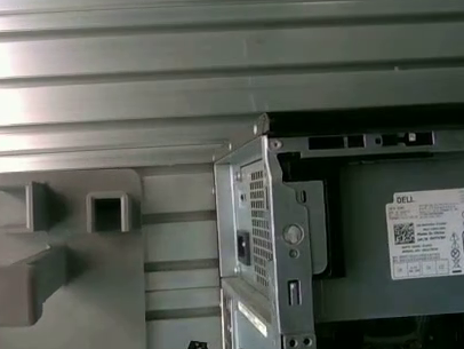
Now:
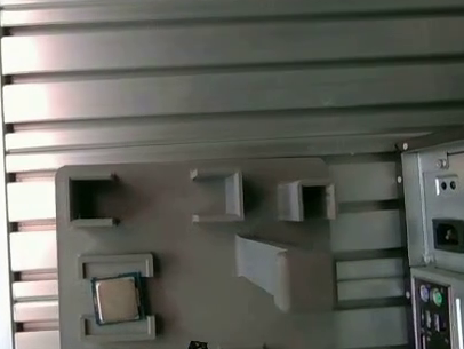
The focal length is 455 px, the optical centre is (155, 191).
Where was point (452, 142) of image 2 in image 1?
[228, 156]
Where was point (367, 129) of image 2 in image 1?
[184, 141]
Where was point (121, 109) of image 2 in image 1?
out of view
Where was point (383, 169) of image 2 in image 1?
[199, 181]
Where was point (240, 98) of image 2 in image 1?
[57, 111]
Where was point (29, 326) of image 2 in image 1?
out of view
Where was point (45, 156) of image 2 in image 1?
out of view
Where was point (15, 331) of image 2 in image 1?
out of view
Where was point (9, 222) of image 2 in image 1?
out of view
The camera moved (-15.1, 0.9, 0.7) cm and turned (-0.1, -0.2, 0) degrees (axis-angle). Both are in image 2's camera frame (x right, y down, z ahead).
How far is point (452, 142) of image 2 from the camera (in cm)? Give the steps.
Same point in image 1: (228, 156)
Lens distortion: small
With the camera's turn undone = (228, 156) rotated by (0.1, 0.2, 0) degrees = (230, 155)
Disparity in x = 230 - 452 = -222 px
Pixels from centre = 230 - 155 = 75 px
Depth = (focal length × move right - pixels from centre × move ahead) / disparity = (455 × (-15.1) - 75 × 0.7) / (-222) = (-6870.5 - 52.5) / (-222) = -6923 / (-222) = 31.2 cm
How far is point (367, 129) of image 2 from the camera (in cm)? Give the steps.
Same point in image 1: (184, 141)
Lens distortion: small
With the camera's turn undone = (184, 141) rotated by (0.1, 0.2, 0) degrees = (186, 140)
Disparity in x = 186 - 367 = -181 px
Pixels from centre = 186 - 155 = 31 px
Depth = (focal length × move right - pixels from centre × move ahead) / disparity = (455 × (-15.1) - 31 × 0.7) / (-181) = (-6870.5 - 21.7) / (-181) = -6892.2 / (-181) = 38.1 cm
